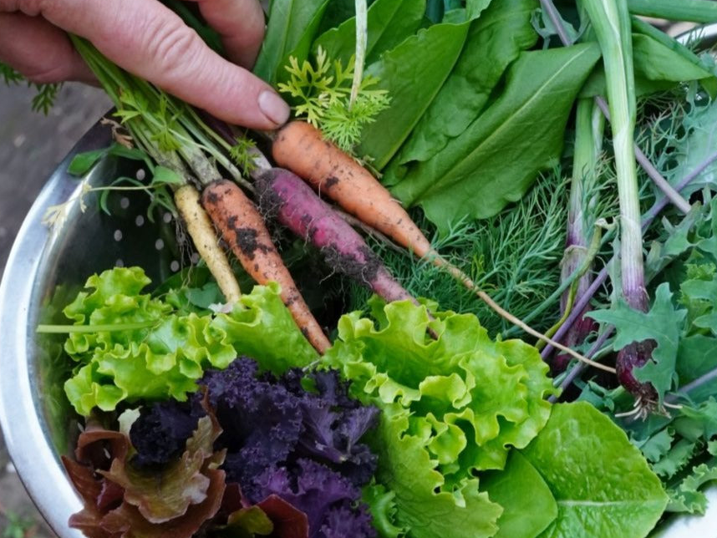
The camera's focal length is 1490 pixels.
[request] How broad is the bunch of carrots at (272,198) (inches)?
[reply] My estimate is 2.9 in.
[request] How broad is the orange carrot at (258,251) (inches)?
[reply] My estimate is 0.6 in.
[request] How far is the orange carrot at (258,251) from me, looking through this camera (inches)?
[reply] Depth: 22.9 in.
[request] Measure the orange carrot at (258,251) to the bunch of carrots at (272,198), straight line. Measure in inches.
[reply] roughly 0.9 in
